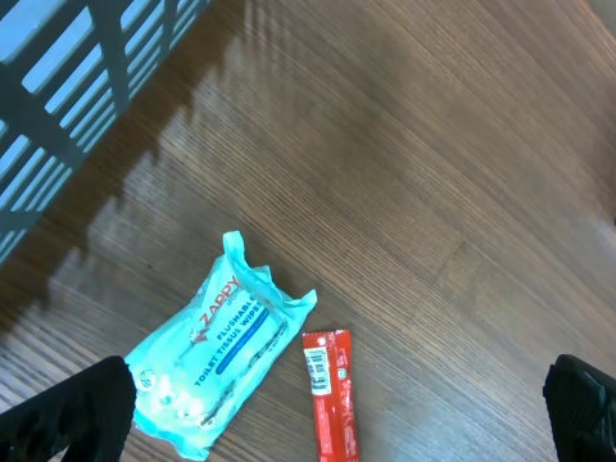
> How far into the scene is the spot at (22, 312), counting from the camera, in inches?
Its depth is about 10.1 in.
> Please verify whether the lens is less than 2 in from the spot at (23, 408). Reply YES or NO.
NO
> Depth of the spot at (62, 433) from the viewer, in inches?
About 3.0 in.
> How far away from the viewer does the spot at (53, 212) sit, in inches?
Roughly 10.3 in.
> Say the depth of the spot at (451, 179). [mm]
Somewhere near 339 mm.
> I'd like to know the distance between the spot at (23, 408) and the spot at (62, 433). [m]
The distance is about 0.008 m.
